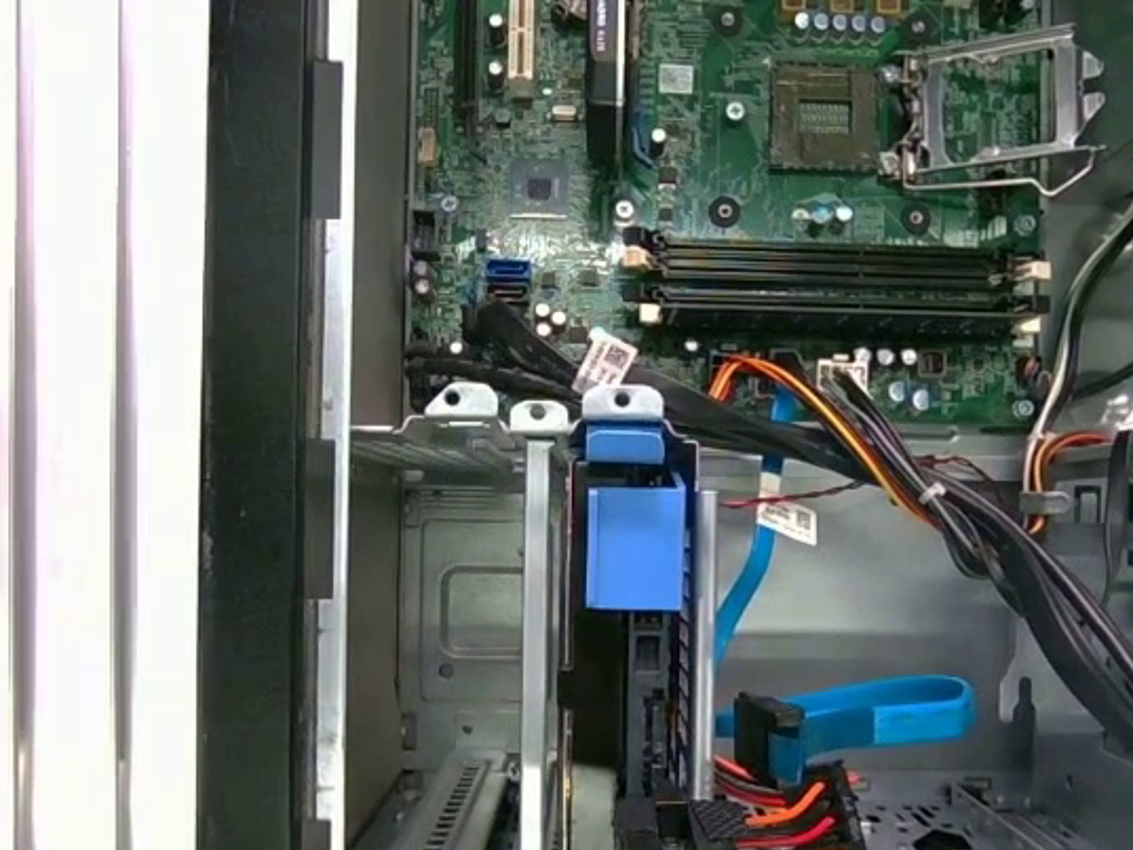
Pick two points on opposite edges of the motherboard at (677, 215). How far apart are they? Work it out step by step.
Real span ~ 24.5 cm
Endpoints: (410, 215), (1039, 215)
Apparent span = 1039 - 410 = 629 px
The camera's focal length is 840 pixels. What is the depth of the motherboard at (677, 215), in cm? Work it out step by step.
Distance from the camera = focal length * real span / apparent span = 840 * 24.5 / 629 = 32.7 cm
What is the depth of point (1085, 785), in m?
0.301
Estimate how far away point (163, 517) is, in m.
0.336
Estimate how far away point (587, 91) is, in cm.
25.8
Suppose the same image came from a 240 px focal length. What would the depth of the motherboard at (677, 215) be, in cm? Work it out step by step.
Distance from the camera = focal length * real span / apparent span = 240 * 24.5 / 629 = 9.3 cm
